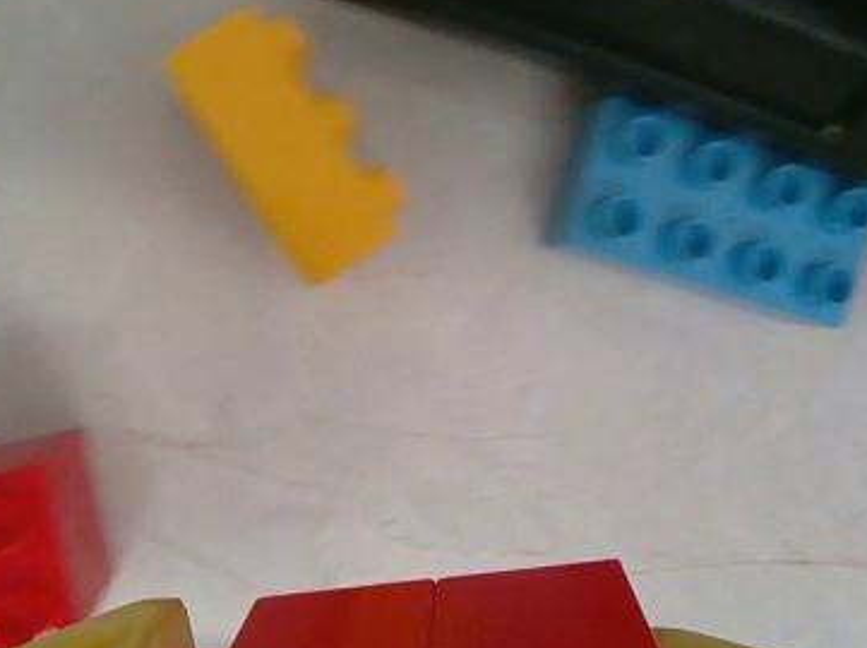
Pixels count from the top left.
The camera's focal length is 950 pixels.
the yellow lego @ (282, 138), width That'd be about 2.4 centimetres.
Please estimate the real-world length of the yellow lego @ (282, 138), taking its longest visible dimension. About 4.7 centimetres, I think.
